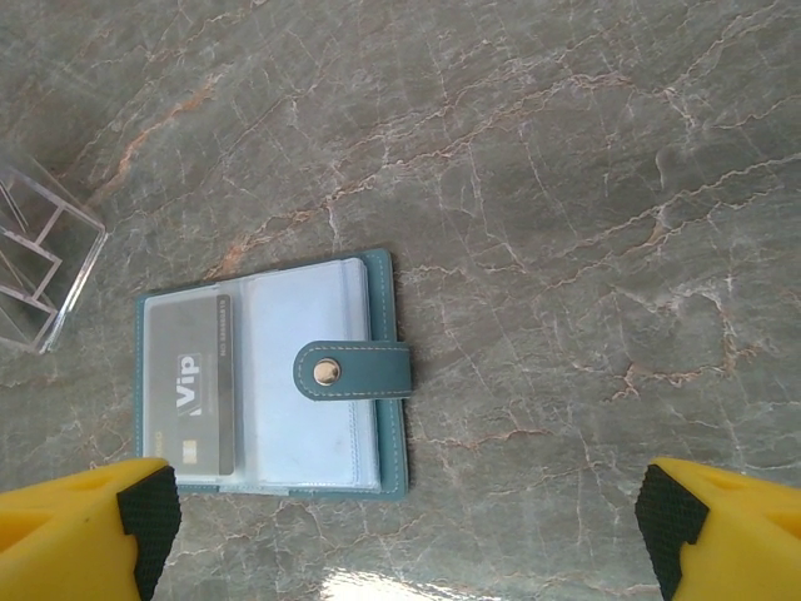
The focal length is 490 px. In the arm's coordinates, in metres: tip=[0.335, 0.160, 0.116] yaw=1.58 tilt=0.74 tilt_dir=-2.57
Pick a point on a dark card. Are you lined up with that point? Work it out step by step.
Dark card: at (190, 388)
Going straight down, the gripper lands at: (524, 426)
Offset right in the image ~ -0.160 m
Offset up in the image ~ 0.012 m
Image right, in the arm's axes = (cos(yaw), sin(yaw)) = (cos(1.58), sin(1.58)) = (-0.009, 1.000)
Image up, in the arm's axes = (-sin(yaw), cos(yaw)) = (-1.000, -0.009)
Move = offset right * image right + offset up * image up = -0.160 * (-0.009, 1.000) + 0.012 * (-1.000, -0.009) = (-0.011, -0.160) m
Goal = tip + move = (0.335, 0.160) + (-0.011, -0.160) = (0.324, 0.000) m
Distance to move = sqrt((-0.011)**2 + (-0.160)**2) = 0.160 m
Lined up (within 0.02 m)? 0.160 >= 0.02, so no
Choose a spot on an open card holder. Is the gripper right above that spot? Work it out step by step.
Open card holder: at (308, 438)
Going straight down, the gripper lands at: (524, 426)
Offset right in the image ~ -0.090 m
Offset up in the image ~ -0.008 m
Image right, in the arm's axes = (cos(yaw), sin(yaw)) = (cos(1.58), sin(1.58)) = (-0.009, 1.000)
Image up, in the arm's axes = (-sin(yaw), cos(yaw)) = (-1.000, -0.009)
Move = offset right * image right + offset up * image up = -0.090 * (-0.009, 1.000) + (-0.008) * (-1.000, -0.009) = (0.009, -0.090) m
Goal = tip + move = (0.335, 0.160) + (0.009, -0.090) = (0.344, 0.070) m
Distance to move = sqrt(0.009**2 + (-0.090)**2) = 0.090 m
Lined up (within 0.02 m)? 0.090 >= 0.02, so no
